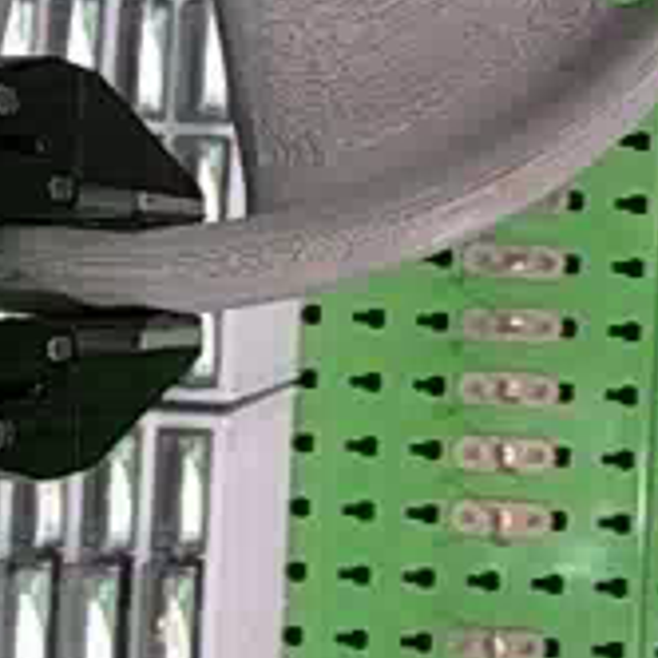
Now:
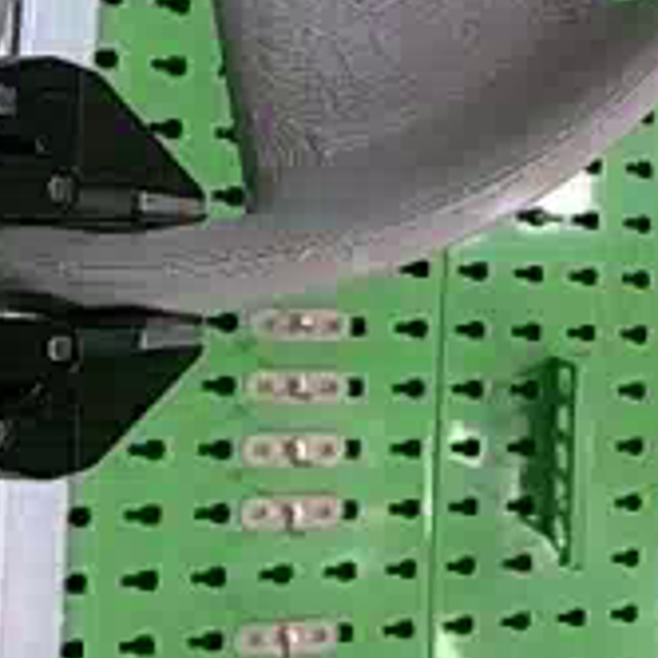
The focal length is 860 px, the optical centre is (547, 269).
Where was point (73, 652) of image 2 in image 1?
[294, 636]
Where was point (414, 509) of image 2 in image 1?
[625, 524]
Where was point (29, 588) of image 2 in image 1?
[252, 572]
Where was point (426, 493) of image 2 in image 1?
[638, 508]
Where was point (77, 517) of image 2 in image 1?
[298, 507]
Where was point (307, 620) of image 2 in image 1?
[514, 631]
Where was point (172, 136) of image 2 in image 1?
hidden
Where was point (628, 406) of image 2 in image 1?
out of view
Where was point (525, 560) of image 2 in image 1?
out of view
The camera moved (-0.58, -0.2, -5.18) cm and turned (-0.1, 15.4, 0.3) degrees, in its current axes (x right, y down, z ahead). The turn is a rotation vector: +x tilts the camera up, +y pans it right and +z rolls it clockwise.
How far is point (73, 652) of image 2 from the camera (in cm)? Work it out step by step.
Same point in image 1: (294, 636)
Lens distortion: too large to triangulate
Depth by eye ≈ 63.3 cm
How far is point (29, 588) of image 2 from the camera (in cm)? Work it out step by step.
Same point in image 1: (252, 572)
Lens distortion: too large to triangulate
Depth by eye ≈ 55.0 cm
